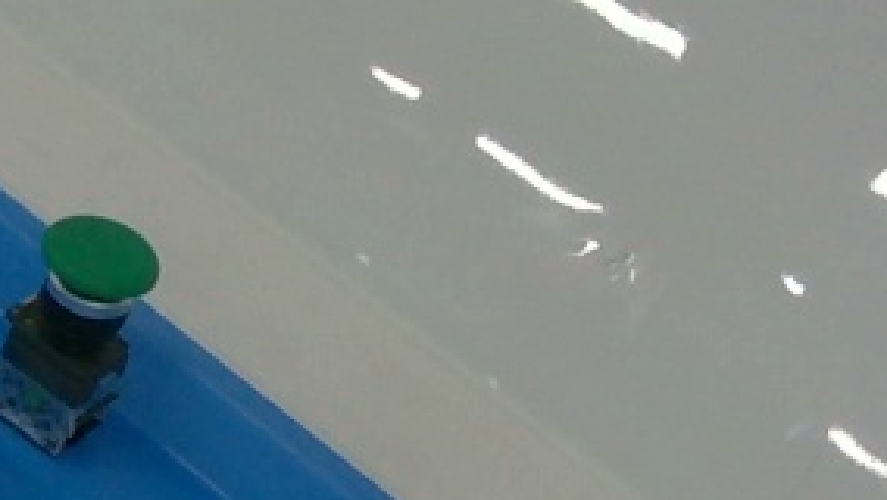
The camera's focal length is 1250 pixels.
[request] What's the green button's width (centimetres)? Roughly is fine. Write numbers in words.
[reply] Four centimetres.
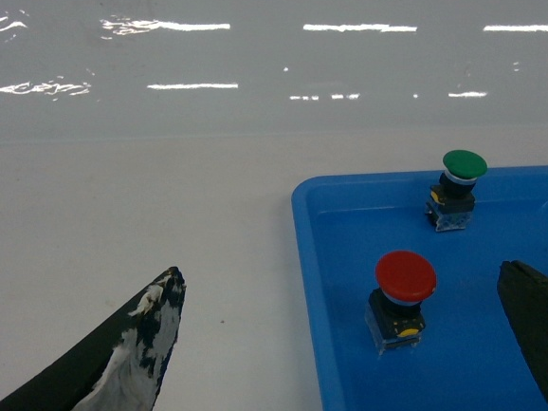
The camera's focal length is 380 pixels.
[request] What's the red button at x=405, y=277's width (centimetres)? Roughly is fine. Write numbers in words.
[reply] Four centimetres.
